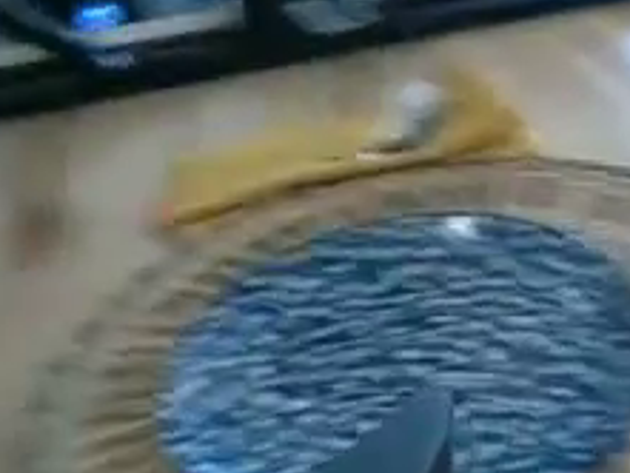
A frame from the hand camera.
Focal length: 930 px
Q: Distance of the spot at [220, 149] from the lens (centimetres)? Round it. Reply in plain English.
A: From the viewpoint of this photo, the spot at [220, 149] is 64 cm away.
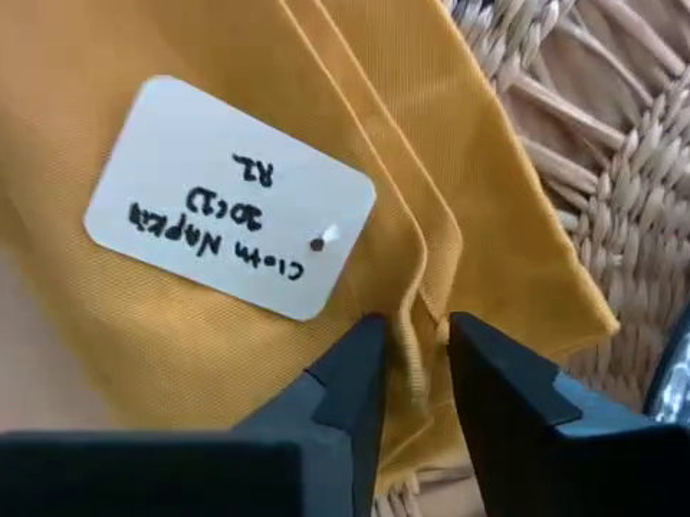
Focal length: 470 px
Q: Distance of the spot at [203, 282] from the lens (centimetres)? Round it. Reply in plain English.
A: From the viewpoint of this photo, the spot at [203, 282] is 11 cm away.
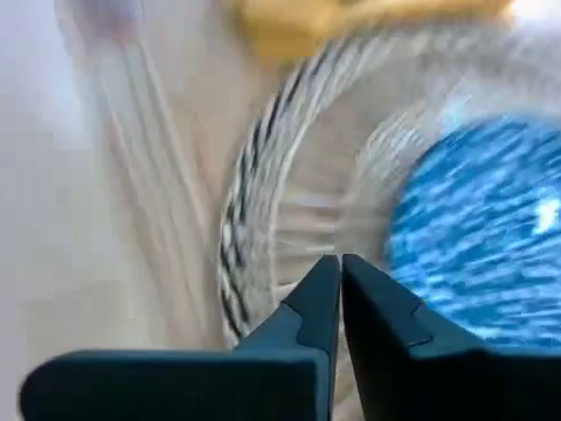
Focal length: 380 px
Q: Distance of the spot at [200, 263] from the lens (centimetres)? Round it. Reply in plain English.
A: From the viewpoint of this photo, the spot at [200, 263] is 21 cm away.
